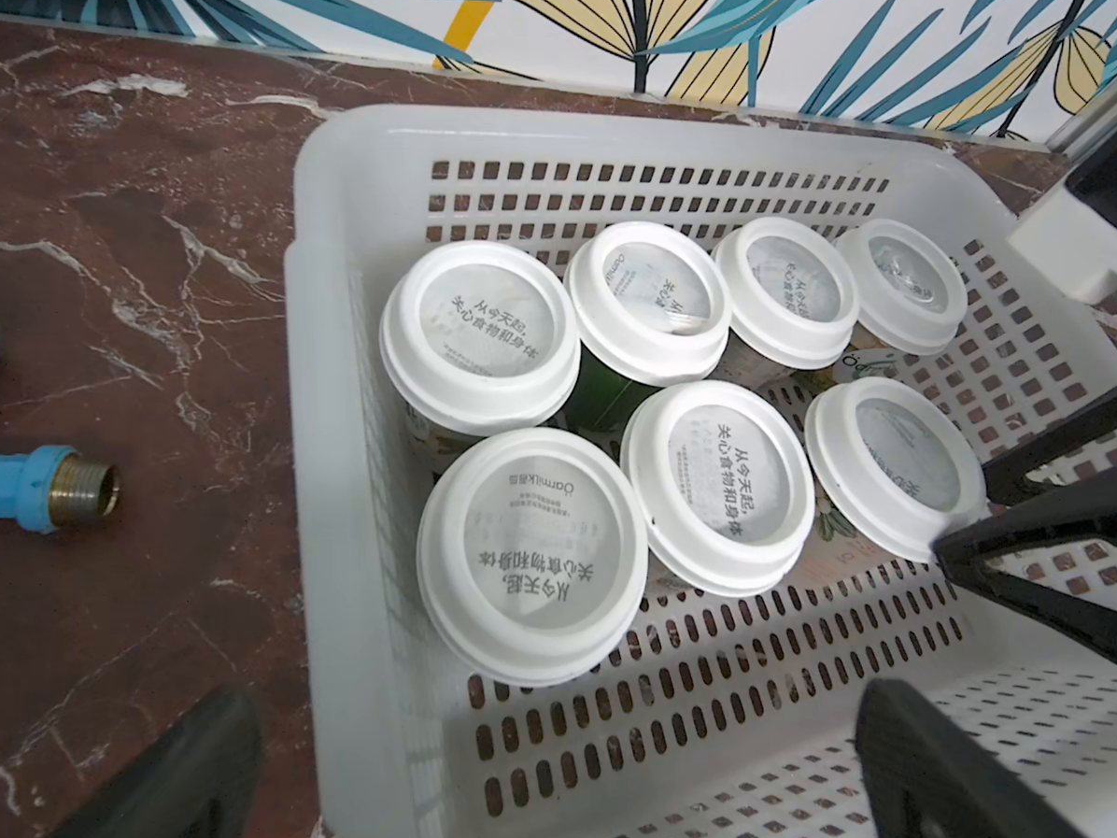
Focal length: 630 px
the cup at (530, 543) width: 2.7 inches
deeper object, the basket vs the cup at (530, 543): the basket
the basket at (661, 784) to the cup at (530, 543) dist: 4.5 inches
